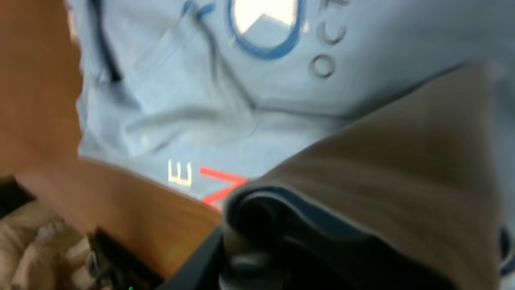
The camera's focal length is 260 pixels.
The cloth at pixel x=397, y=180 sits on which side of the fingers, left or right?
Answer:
Right.
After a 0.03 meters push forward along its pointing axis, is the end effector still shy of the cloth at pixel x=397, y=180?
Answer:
Yes.
